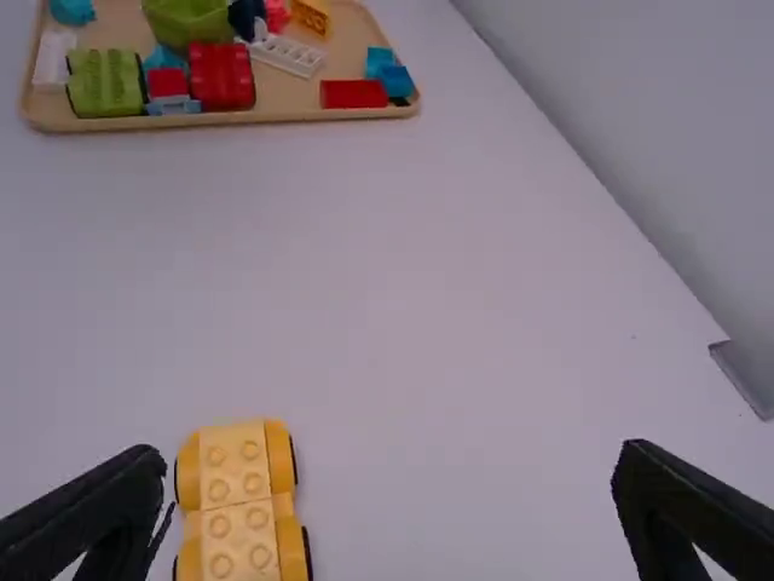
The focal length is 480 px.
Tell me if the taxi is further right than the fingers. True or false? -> false
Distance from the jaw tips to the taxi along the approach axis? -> 3.6 inches
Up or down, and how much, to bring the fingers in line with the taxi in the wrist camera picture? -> down: 4.2 inches
